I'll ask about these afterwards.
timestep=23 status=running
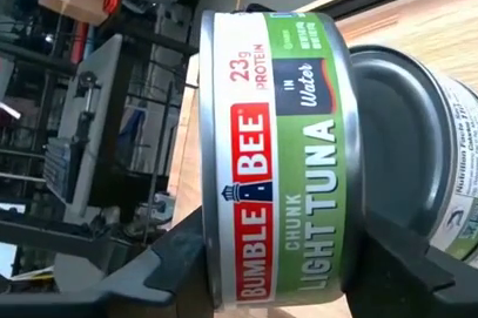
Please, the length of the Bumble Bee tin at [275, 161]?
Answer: Approximately 7.0 cm.
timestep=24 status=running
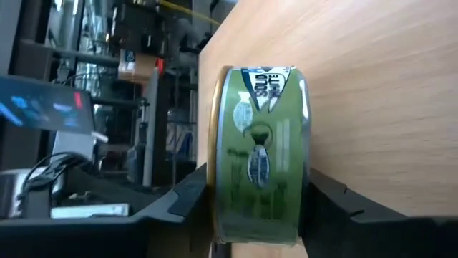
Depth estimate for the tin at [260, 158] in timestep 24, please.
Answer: Approximately 7.6 cm.
